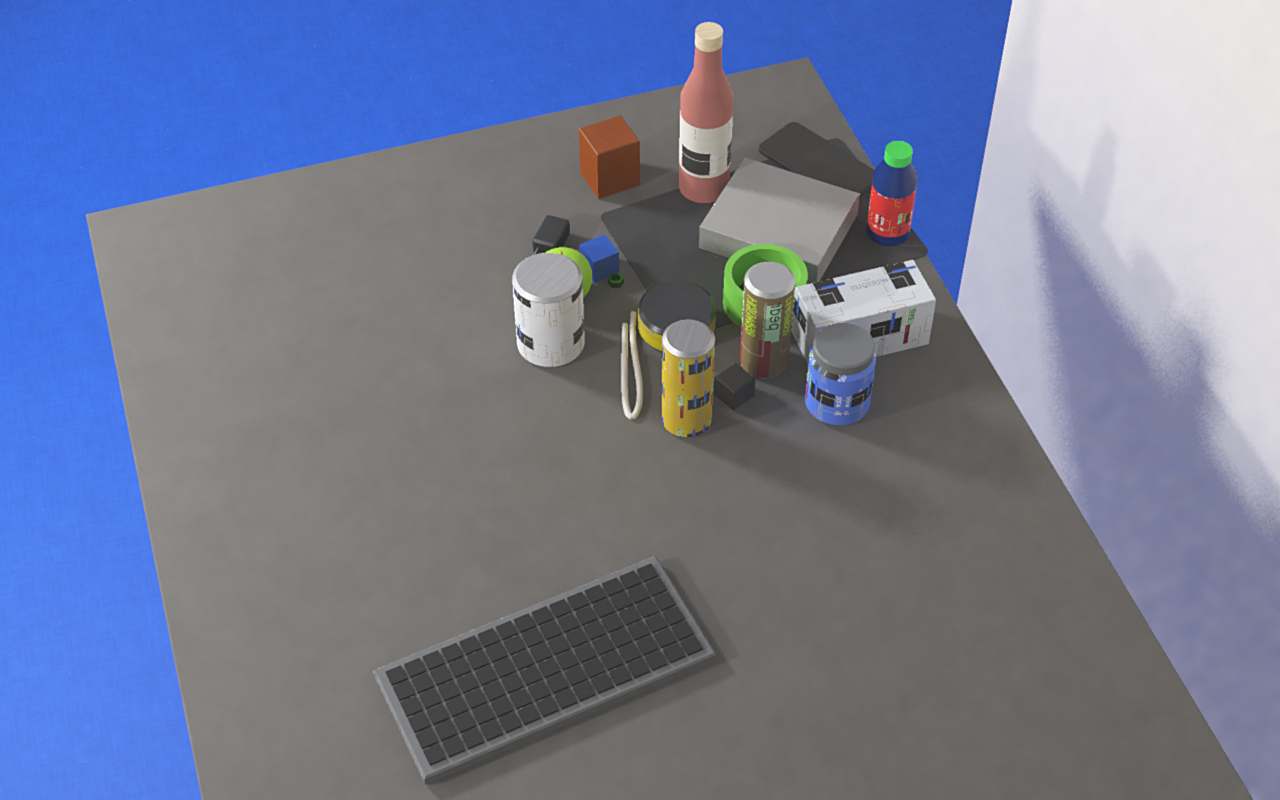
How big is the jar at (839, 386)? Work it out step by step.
Actual size ≈ 10.9 cm
Edge pixels: (836, 424), (846, 323)
Size in the image = √((846 - 836)² + (424 - 323)²) = 101 px
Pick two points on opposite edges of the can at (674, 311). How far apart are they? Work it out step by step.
Actual size ≈ 8.8 cm
Edge pixels: (638, 324), (712, 299)
Size in the image = √((712 - 638)² + (324 - 299)²) = 78 px
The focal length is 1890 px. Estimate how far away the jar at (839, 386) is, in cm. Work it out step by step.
Distance from the camera = focal length · actual size / size in the image = 1890 · 10.9 / 101 = 204.0 cm
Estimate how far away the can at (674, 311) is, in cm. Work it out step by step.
Distance from the camera = focal length · actual size / size in the image = 1890 · 8.8 / 78 = 213.2 cm
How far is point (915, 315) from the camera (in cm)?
203.6
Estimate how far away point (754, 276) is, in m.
1.964
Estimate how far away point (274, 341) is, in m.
2.087
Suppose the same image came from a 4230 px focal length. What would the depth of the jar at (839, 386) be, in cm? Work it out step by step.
Distance from the camera = focal length · actual size / size in the image = 4230 · 10.9 / 101 = 456.5 cm
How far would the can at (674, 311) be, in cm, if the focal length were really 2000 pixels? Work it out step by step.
Distance from the camera = focal length · actual size / size in the image = 2000 · 8.8 / 78 = 225.6 cm
